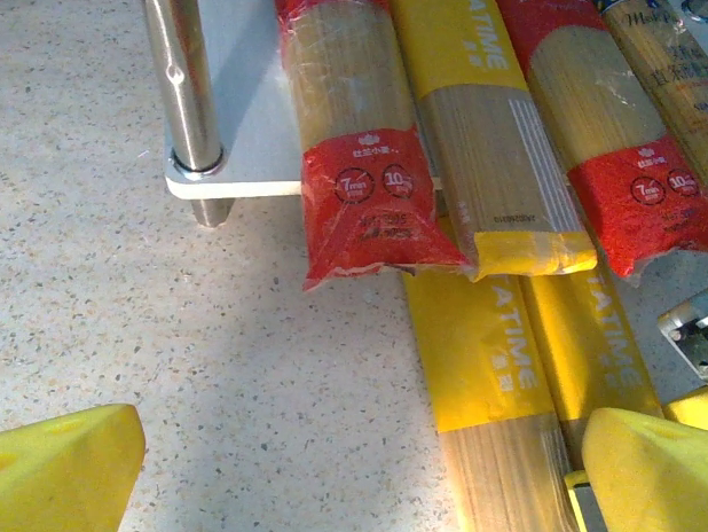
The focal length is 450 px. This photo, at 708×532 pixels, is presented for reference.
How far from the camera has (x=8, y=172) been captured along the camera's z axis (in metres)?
0.296

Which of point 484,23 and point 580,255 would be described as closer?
point 580,255

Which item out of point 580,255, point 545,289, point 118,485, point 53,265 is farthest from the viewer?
point 545,289

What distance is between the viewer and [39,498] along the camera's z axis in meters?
0.065

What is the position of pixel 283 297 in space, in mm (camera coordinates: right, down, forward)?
(-47, 21, 300)

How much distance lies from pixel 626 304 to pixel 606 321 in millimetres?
57

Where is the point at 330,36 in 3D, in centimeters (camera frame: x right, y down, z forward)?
(-1.4, -14.0, 27.2)

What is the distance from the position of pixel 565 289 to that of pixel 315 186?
0.651ft

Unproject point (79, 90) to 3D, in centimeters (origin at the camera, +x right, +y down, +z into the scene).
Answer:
(-20.6, -13.2, 33.3)

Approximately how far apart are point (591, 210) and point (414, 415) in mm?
177

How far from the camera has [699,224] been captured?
277mm

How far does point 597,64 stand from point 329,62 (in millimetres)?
200

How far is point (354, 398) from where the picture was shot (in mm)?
283

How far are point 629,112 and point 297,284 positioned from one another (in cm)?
25.7

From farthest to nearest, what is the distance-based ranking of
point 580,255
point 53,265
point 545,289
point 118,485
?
point 545,289 > point 53,265 > point 580,255 > point 118,485

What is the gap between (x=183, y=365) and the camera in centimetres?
27.1

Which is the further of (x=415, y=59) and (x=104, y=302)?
(x=415, y=59)

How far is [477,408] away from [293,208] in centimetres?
18.5

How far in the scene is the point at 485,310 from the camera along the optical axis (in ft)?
0.955

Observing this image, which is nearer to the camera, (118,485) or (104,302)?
(118,485)

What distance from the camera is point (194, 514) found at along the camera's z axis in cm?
24.1

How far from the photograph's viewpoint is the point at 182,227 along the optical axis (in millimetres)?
306

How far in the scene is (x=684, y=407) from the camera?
0.286m
